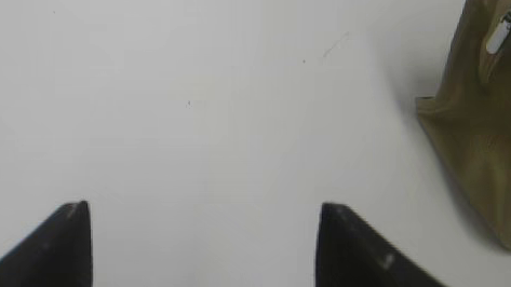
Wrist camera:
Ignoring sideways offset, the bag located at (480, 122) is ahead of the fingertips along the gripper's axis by 281 mm.
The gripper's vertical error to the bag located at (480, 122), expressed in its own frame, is 88 mm down.
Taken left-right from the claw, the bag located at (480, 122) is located 216 mm right.
